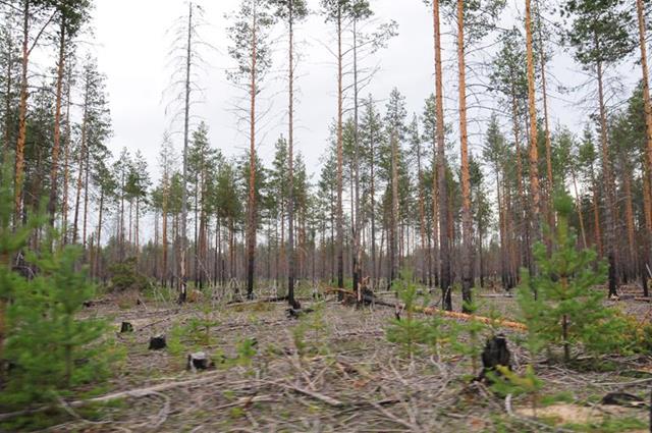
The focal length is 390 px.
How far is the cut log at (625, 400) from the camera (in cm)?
354.5
